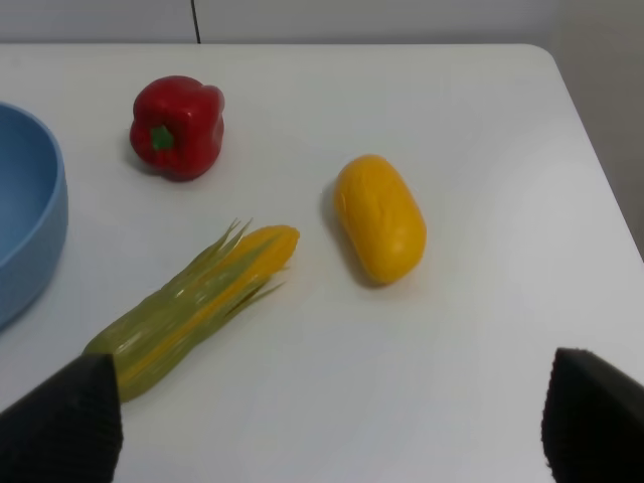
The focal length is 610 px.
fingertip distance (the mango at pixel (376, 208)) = 34.8 centimeters
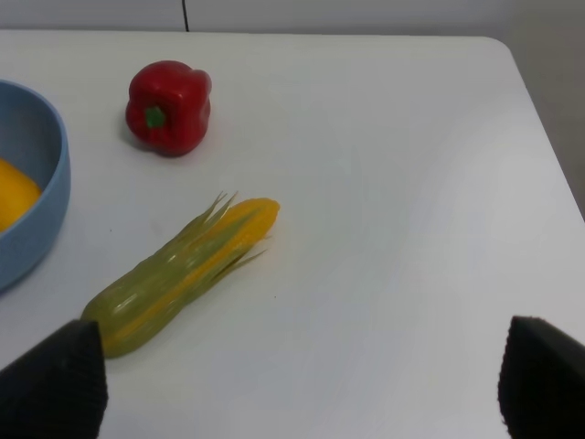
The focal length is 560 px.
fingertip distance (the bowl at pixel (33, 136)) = 42.7 centimeters
